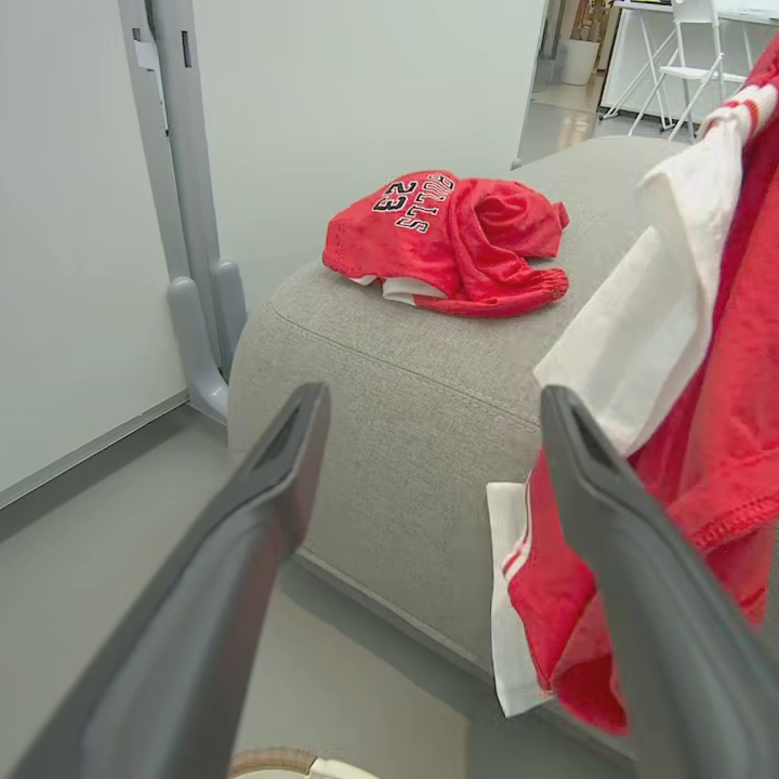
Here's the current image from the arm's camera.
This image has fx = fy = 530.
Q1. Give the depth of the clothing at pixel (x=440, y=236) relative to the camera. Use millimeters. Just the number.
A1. 399

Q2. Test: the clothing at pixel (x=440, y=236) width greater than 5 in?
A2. no

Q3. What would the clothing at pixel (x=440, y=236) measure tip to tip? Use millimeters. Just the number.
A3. 180

